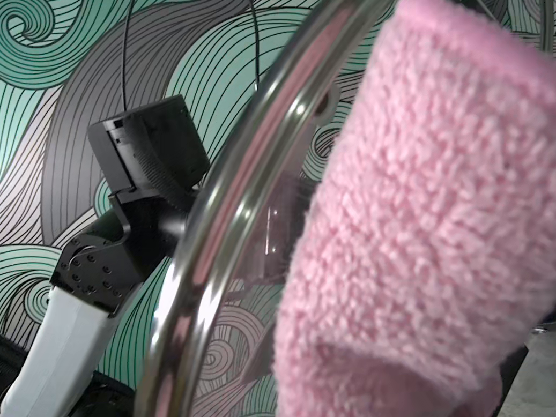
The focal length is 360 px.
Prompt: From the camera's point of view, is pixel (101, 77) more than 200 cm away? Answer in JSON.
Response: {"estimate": false}

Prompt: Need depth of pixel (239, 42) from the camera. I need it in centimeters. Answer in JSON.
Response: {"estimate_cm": 67.0}

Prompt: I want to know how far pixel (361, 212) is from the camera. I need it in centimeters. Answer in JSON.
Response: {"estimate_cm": 5.9}

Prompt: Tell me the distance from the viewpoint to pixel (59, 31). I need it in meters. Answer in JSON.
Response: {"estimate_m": 0.659}

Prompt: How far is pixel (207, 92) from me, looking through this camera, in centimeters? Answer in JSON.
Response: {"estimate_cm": 68.8}

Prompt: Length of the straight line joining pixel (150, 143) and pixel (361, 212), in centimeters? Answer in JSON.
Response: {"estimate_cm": 24.5}

